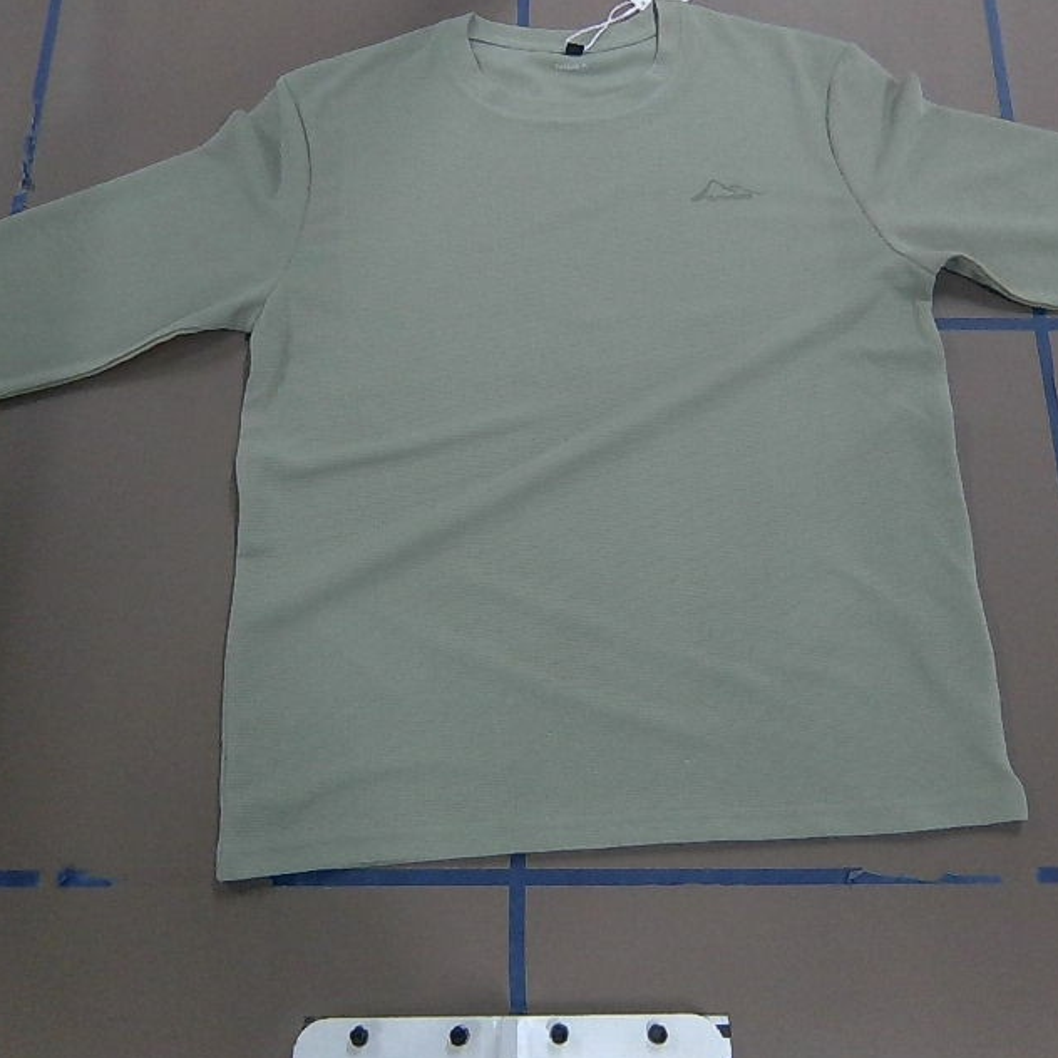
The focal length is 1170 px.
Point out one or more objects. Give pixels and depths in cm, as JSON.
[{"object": "green long-sleeve shirt", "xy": [600, 494], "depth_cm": 85.2}]
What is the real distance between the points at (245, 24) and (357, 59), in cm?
10.5
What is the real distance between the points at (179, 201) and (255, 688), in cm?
39.8
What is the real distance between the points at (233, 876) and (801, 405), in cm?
51.1
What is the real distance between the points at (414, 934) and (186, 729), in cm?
20.5
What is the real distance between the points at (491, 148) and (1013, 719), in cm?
58.2
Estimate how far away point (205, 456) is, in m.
0.86
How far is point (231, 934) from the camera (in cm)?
73.9
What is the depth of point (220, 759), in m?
0.78
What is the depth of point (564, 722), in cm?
79.0
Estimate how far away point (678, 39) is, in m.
0.98
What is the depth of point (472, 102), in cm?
96.8
